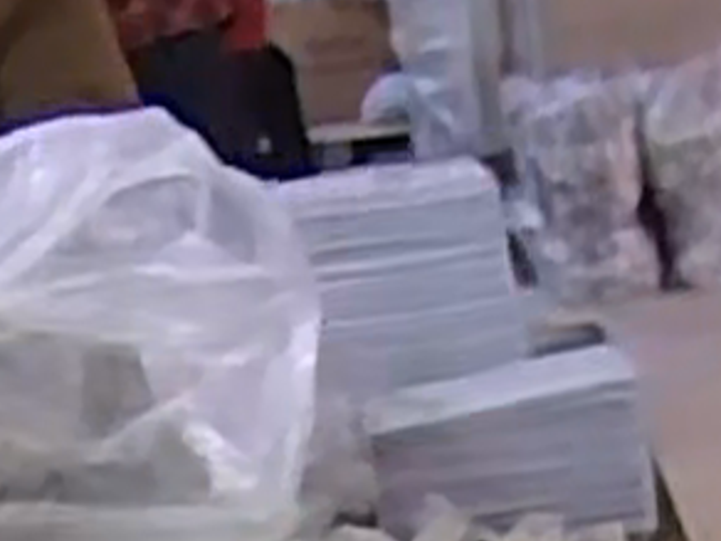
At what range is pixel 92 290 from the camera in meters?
0.760

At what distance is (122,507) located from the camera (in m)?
0.751

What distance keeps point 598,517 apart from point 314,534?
13.3 centimetres

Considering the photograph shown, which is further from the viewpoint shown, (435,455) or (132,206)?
(435,455)

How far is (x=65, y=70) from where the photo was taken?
1418 mm

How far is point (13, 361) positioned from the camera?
84.6 cm

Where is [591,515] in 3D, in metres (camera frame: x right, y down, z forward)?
(0.107, 0.114, 0.939)

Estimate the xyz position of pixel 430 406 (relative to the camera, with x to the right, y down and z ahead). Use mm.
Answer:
(34, 67, 986)

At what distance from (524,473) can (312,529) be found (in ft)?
0.338

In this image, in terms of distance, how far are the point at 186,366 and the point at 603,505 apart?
0.252 metres

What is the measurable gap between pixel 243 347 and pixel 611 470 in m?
0.244

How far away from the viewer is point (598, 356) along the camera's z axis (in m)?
1.012

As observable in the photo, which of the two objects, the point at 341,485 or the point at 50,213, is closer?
the point at 50,213

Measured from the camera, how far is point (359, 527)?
943 millimetres

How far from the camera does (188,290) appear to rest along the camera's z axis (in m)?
0.752

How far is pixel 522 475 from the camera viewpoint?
943 mm

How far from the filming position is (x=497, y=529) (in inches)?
36.61

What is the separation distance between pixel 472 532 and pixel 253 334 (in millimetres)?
211

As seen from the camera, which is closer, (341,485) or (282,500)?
(282,500)

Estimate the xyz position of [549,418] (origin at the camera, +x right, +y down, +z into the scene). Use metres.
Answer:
(0.089, 0.070, 0.951)

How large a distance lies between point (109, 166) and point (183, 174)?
29mm
